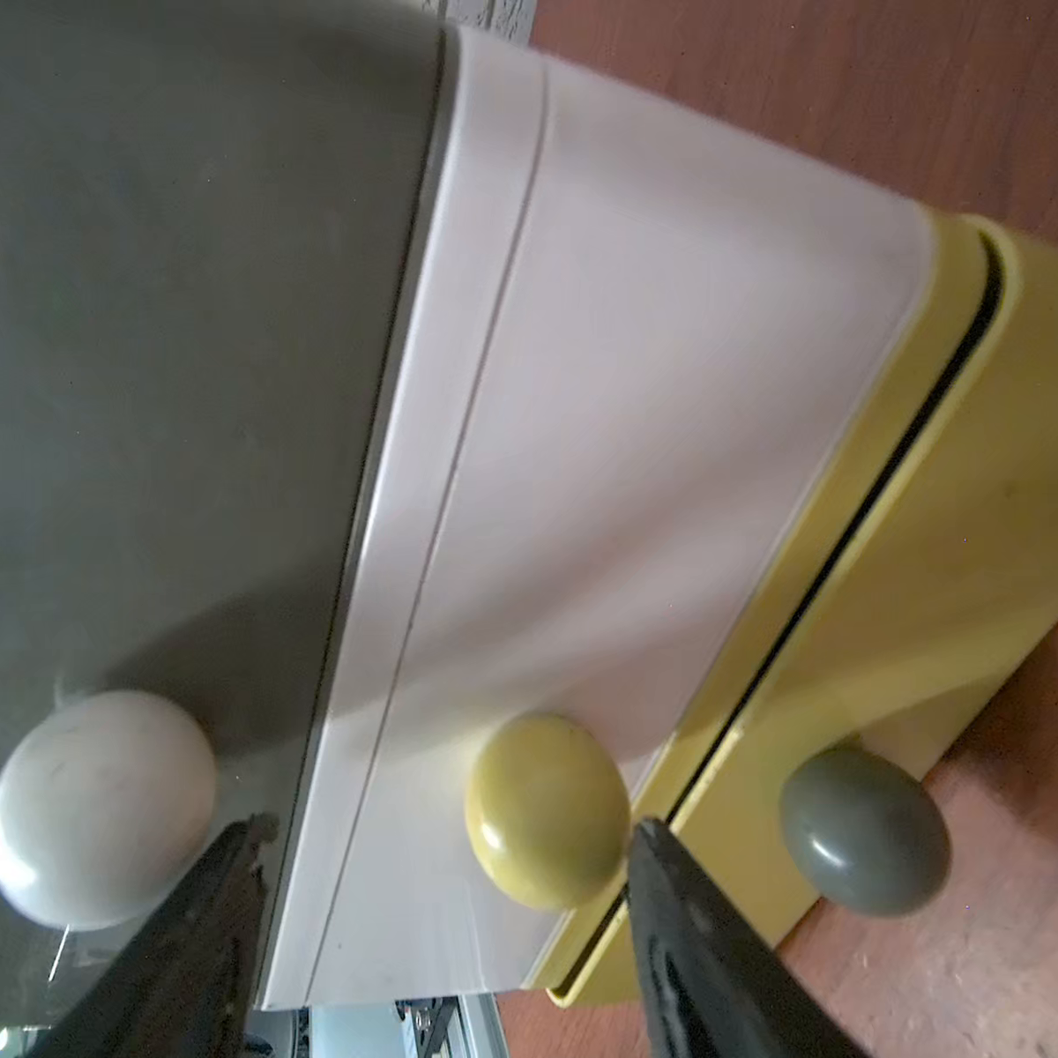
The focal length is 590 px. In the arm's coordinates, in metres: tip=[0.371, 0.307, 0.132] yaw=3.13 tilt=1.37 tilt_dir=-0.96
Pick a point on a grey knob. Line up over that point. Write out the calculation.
Grey knob: at (862, 829)
Going straight down, the gripper lands at: (800, 858)
Offset right in the image ≈ 0.012 m
Offset up in the image ≈ 0.005 m
Image right, in the arm's axes = (cos(yaw), sin(yaw)) = (cos(3.13), sin(3.13)) = (-1.000, 0.012)
Image up, in the arm's axes = (-sin(yaw), cos(yaw)) = (-0.012, -1.000)
Move = offset right × image right + offset up × image up = 0.012 × (-1.000, 0.012) + 0.005 × (-0.012, -1.000) = (-0.012, -0.005) m
New position = tip + move = (0.371, 0.307) + (-0.012, -0.005) = (0.359, 0.302) m
Length of the move = √((-0.012)² + (-0.005)²) = 0.013 m
Lined up before the move (within 0.02 m)? 0.013 < 0.02, so yes
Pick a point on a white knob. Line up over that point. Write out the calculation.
White knob: at (97, 807)
Going straight down, the gripper lands at: (800, 858)
Offset right in the image ≈ 0.012 m (measured parallel to the ground, though from here the point appears left of the landing spot)
Offset up in the image ≈ 0.005 m
Image right, in the arm's axes = (cos(yaw), sin(yaw)) = (cos(3.13), sin(3.13)) = (-1.000, 0.012)
Image up, in the arm's axes = (-sin(yaw), cos(yaw)) = (-0.012, -1.000)
Move = offset right × image right + offset up × image up = 0.012 × (-1.000, 0.012) + 0.005 × (-0.012, -1.000) = (-0.012, -0.005) m
New position = tip + move = (0.371, 0.307) + (-0.012, -0.005) = (0.359, 0.302) m
Length of the move = √((-0.012)² + (-0.005)²) = 0.013 m
Lined up before the move (within 0.02 m)? 0.013 < 0.02, so yes
